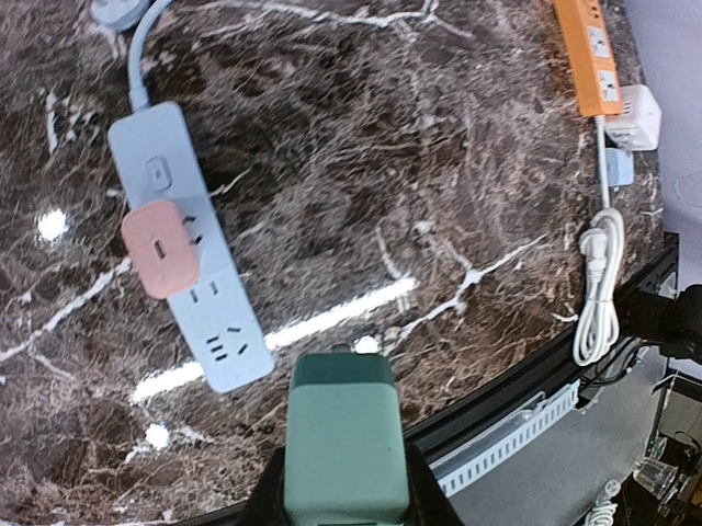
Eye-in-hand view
<question>So how far away from us is the pink plug at (160, 248) in this picture? No need to be exact.</question>
<answer>0.15m</answer>
<question>What's the depth to point (497, 329)? No need to be exact.</question>
<answer>0.33m</answer>
<question>distance camera the blue power strip at (226, 318)
No need to be exact.</question>
<answer>0.21m</answer>
<question>what is distance of point (349, 335) to the camera
No need to be exact.</question>
<answer>0.27m</answer>
